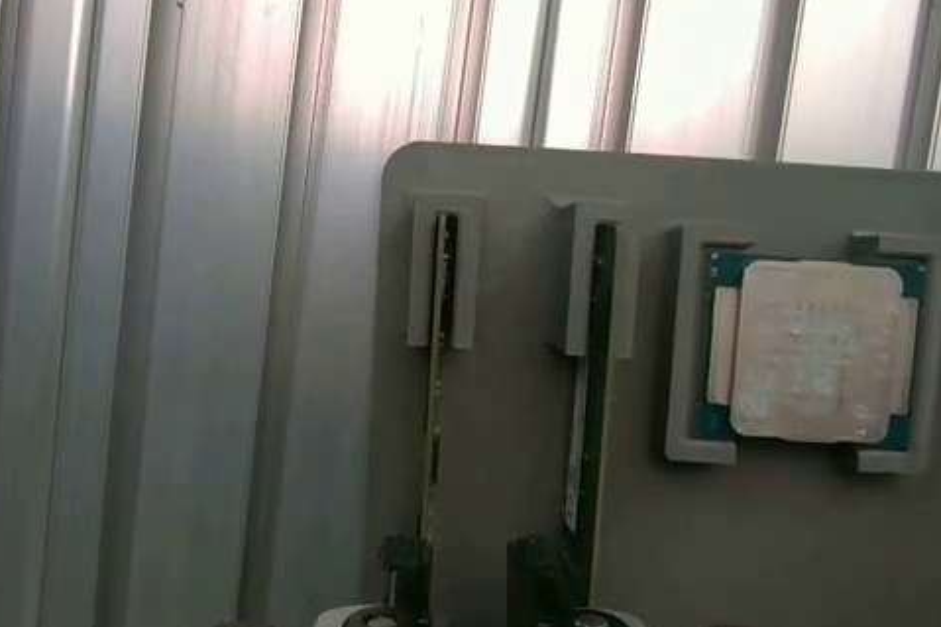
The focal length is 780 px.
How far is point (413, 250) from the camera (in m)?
0.179
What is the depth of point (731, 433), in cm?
18.8
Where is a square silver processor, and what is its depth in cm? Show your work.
Position in the image: (826, 335)
Endpoints: (814, 441), (831, 263)
Apparent span = √((831 − 814)² + (441 − 263)²) = 179 px
Real span ≈ 4.3 cm
Depth = focal length × real span ÷ apparent span = 780 × 4.3 ÷ 179 = 18.7 cm
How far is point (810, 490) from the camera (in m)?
0.198
